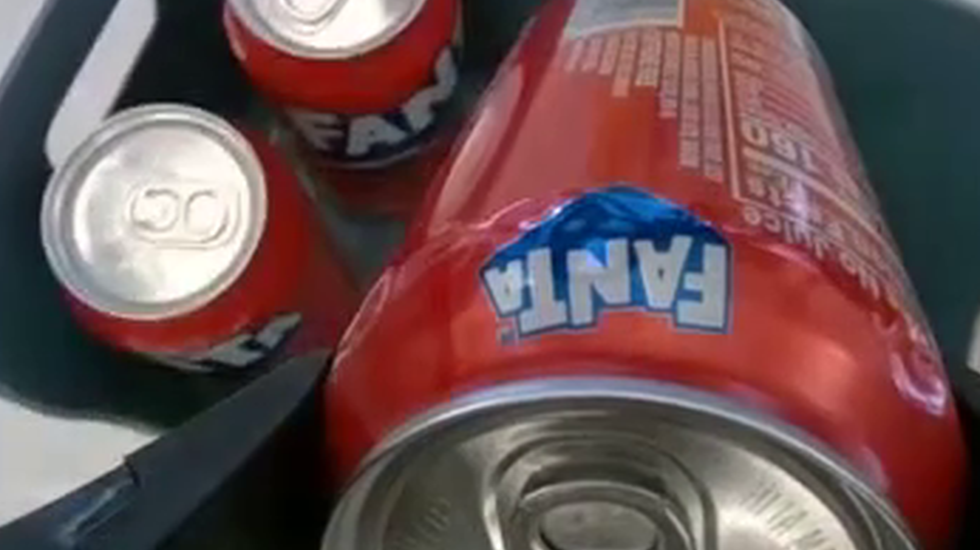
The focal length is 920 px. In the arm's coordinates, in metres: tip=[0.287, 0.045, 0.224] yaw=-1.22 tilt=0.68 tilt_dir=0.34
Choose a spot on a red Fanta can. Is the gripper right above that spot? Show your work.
Red Fanta can: pixel (667, 262)
Going straight down, the gripper lands at: (588, 401)
Offset right in the image ≈ 0.004 m
Offset up in the image ≈ 0.006 m
Image right, in the arm's axes = (cos(yaw), sin(yaw)) = (cos(-1.22), sin(-1.22)) = (0.344, -0.939)
Image up, in the arm's axes = (-sin(yaw), cos(yaw)) = (0.939, 0.344)
Move = offset right · image right + offset up · image up = 0.004 · (0.344, -0.939) + 0.006 · (0.939, 0.344) = (0.007, -0.002) m
Target = tip + move = (0.287, 0.045) + (0.007, -0.002) = (0.294, 0.043) m
Length of the move = √(0.007² + (-0.002)²) = 0.007 m
Lined up (within 0.02 m)? 0.007 < 0.02, so yes
